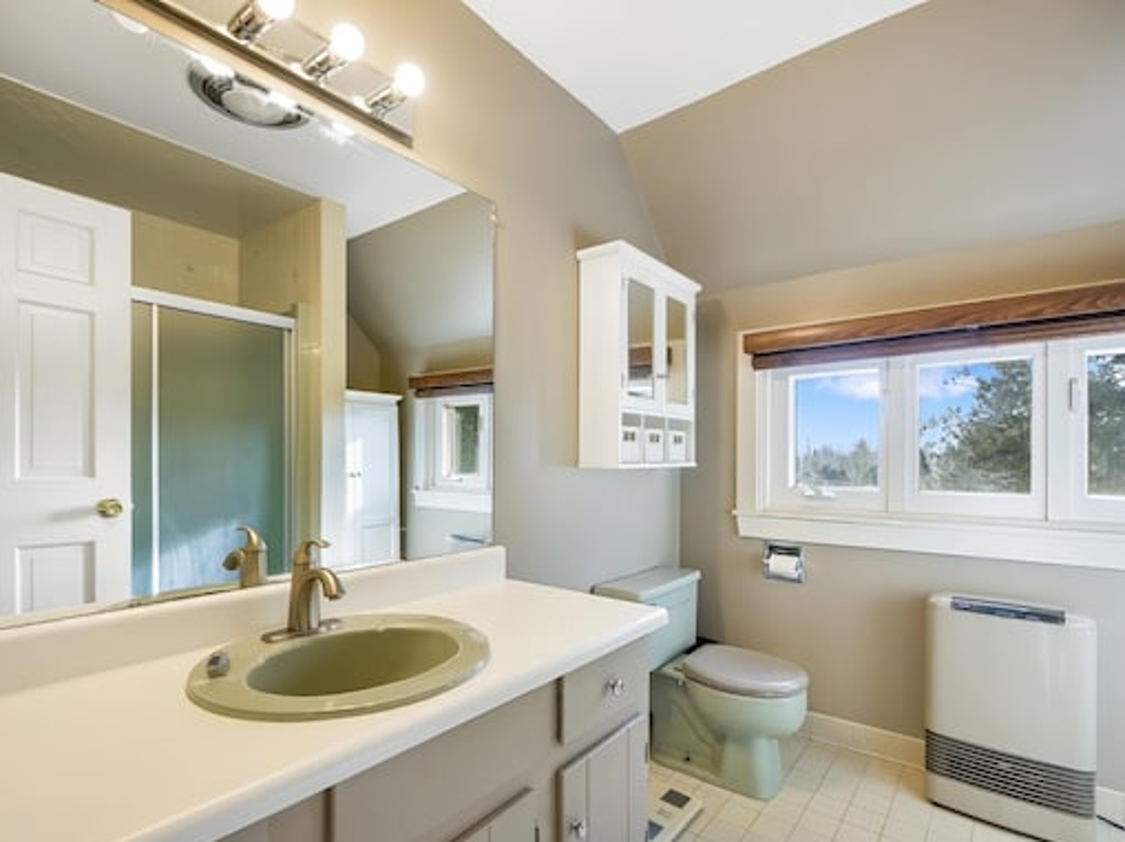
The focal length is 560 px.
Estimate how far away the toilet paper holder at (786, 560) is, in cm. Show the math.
Endpoints: (762, 562), (804, 562)
Physical size: about 17.4 cm
Size in pixels = 804 - 762 = 42 px
Distance = focal length * physical size / size in pixels = 560 * 17.4 / 42 = 232.0 cm
